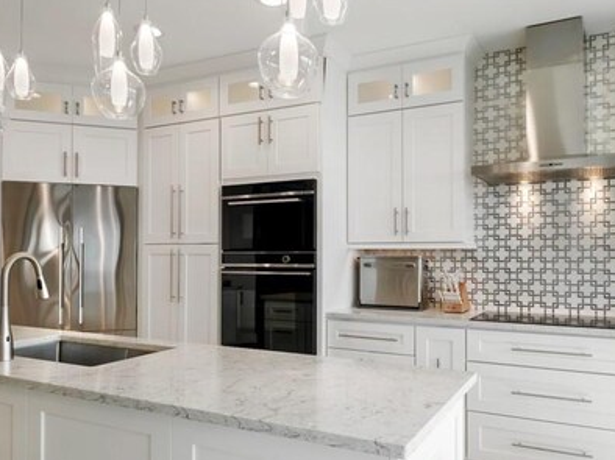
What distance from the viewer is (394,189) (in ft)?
10.7

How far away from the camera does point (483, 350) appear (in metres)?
2.67

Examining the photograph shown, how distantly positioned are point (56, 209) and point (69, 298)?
659mm

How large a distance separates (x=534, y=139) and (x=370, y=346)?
1634 mm

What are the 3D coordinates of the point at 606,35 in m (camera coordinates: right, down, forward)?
(1.88, -1.22, 2.96)

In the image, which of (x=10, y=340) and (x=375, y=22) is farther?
(x=375, y=22)

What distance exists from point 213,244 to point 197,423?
2345 mm

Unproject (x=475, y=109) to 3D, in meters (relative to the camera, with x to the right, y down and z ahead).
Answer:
(1.18, -0.83, 3.36)

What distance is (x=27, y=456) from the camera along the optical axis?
158cm

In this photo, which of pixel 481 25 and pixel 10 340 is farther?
pixel 481 25

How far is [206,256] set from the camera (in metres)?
3.57

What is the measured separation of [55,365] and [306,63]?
130 cm

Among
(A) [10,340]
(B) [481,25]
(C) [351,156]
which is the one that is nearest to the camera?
(A) [10,340]

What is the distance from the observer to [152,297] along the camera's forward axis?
3.79 m

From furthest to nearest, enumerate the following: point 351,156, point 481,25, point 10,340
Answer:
point 351,156 → point 481,25 → point 10,340

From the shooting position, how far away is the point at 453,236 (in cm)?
305

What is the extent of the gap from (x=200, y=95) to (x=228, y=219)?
96 centimetres

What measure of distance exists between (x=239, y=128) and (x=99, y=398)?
7.93 feet

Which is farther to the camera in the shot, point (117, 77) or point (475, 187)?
point (475, 187)

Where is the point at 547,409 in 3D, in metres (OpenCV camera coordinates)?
(1.30, 0.97, 2.48)

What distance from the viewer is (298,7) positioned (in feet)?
4.87

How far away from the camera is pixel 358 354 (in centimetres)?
306

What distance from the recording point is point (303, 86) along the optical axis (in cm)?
159
